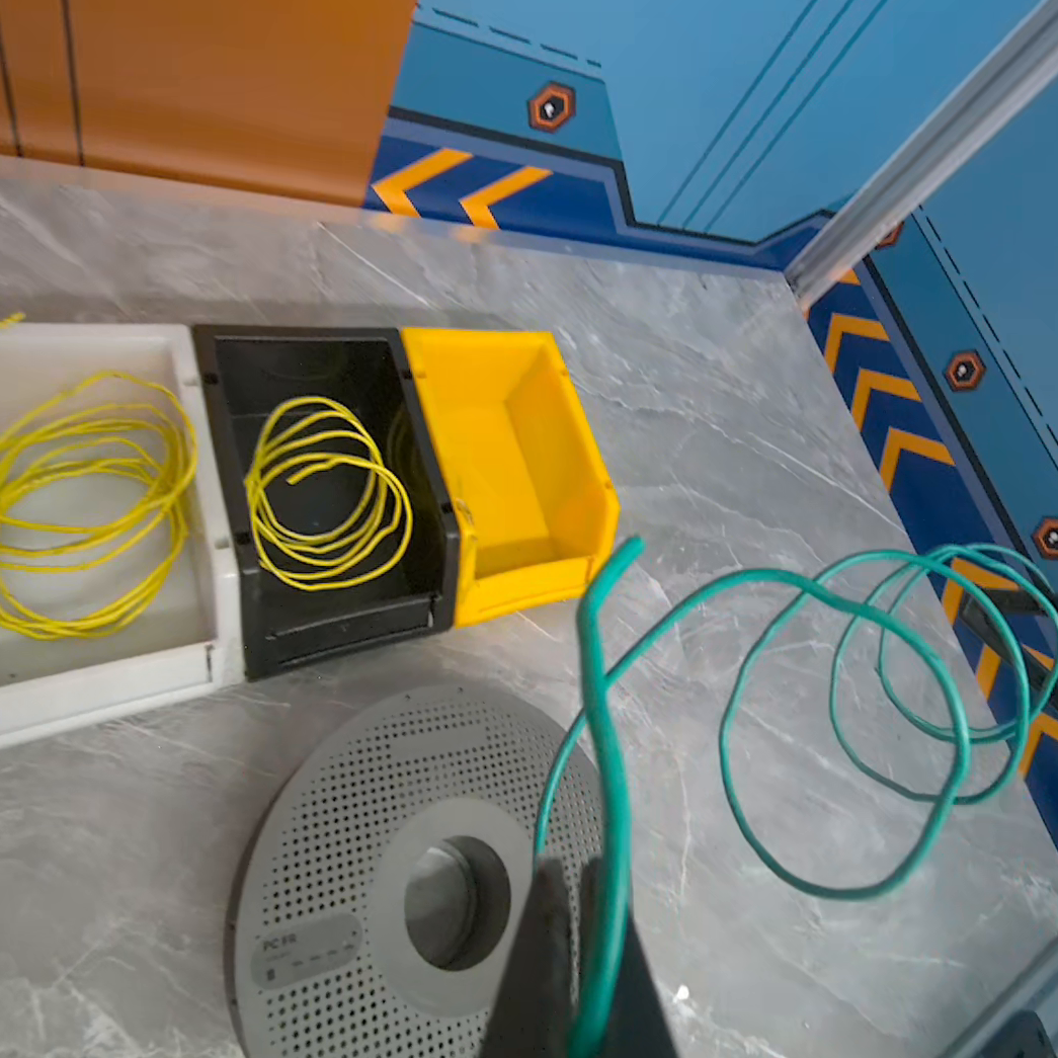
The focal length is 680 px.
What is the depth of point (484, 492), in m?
0.518
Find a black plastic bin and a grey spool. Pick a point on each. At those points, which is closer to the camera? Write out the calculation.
Black plastic bin: at (260, 367), depth: about 41.2 cm
Grey spool: at (409, 806), depth: about 34.1 cm
Comparison: 34.1 < 41.2
Closer: grey spool
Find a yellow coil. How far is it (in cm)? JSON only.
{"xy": [45, 448], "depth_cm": 38.1}
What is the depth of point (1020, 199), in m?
0.717
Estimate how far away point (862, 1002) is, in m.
0.496
